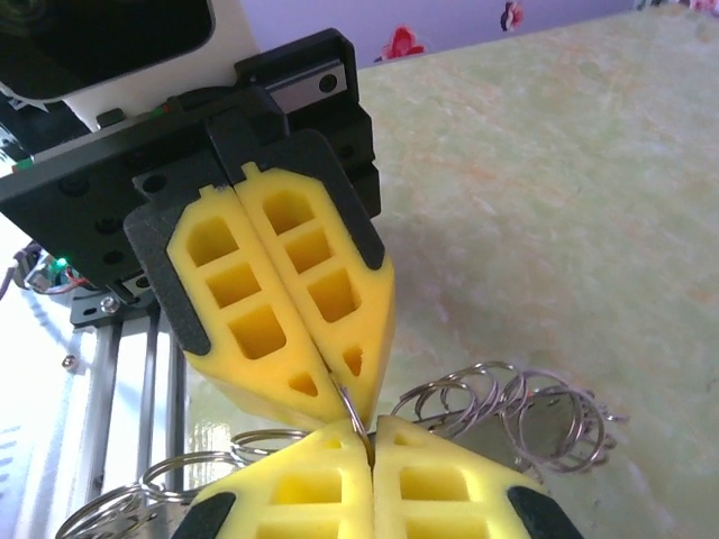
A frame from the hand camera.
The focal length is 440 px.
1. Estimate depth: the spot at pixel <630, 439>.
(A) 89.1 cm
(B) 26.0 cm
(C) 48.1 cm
B
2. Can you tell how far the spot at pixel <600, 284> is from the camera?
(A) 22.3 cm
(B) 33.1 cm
B
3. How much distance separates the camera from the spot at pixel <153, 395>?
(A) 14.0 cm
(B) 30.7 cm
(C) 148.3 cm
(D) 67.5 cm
B
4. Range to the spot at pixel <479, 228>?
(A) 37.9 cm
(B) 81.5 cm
A
